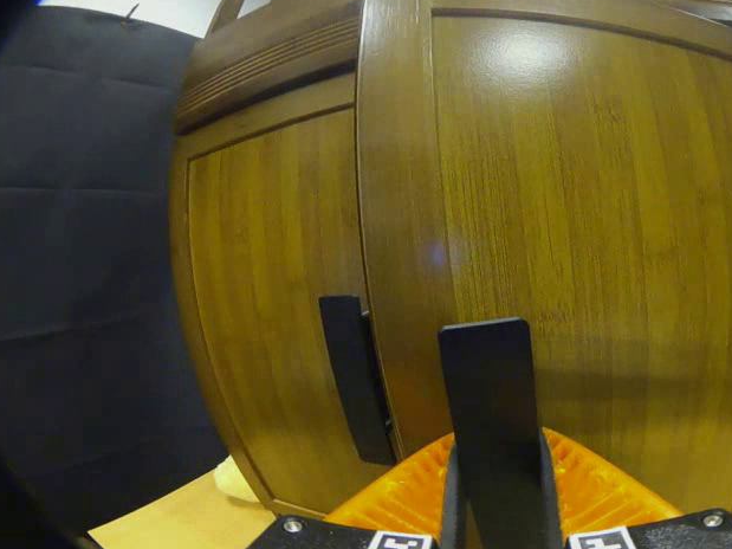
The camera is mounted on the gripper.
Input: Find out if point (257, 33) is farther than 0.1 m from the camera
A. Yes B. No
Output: A
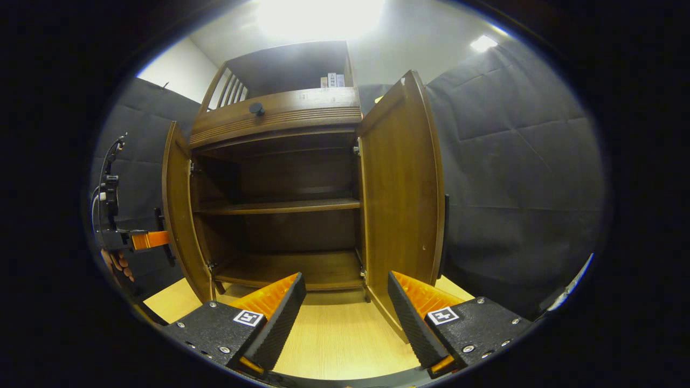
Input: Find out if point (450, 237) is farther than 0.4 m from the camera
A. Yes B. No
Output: A
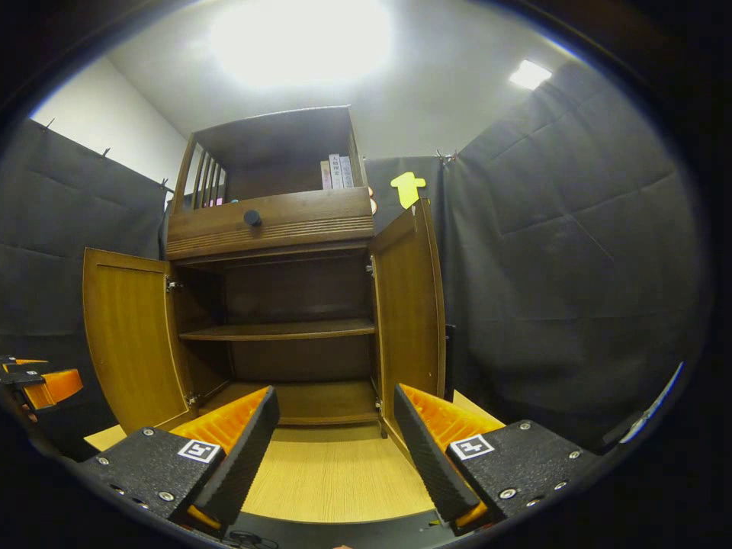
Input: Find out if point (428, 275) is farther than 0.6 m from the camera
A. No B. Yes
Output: A
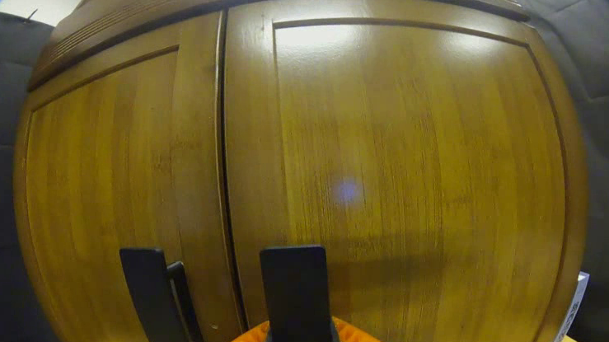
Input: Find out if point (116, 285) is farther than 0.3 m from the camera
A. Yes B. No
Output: B
